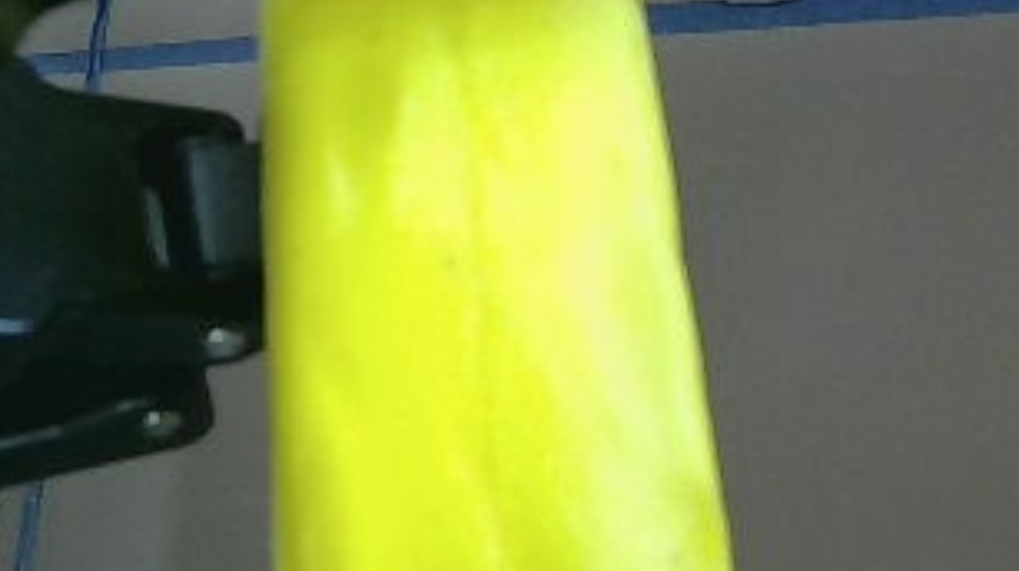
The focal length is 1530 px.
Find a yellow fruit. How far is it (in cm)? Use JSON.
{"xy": [499, 512], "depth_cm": 12.3}
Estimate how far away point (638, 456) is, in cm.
12.3
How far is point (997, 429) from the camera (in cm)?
38.2
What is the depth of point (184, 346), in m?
0.183
